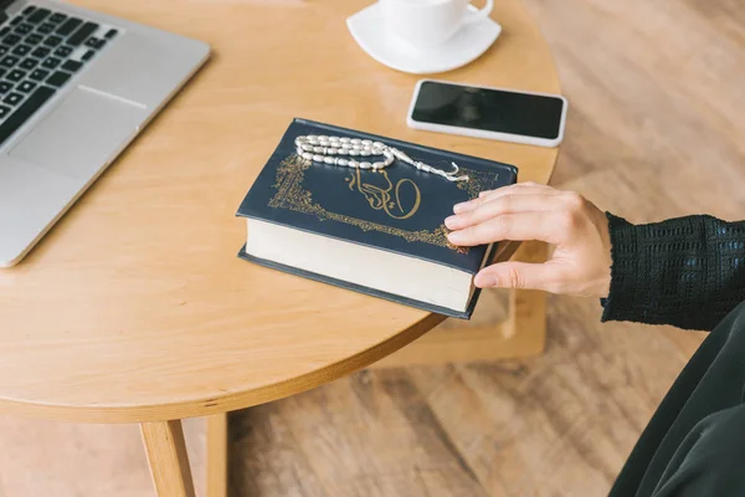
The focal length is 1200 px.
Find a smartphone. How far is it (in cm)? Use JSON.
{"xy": [488, 112], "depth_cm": 109.9}
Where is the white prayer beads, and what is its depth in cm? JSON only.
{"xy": [360, 150], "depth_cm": 100.0}
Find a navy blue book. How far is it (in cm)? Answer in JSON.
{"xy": [369, 221], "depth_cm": 94.0}
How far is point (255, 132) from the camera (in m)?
1.088
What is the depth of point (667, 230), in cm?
99.2
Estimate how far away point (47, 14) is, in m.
1.137
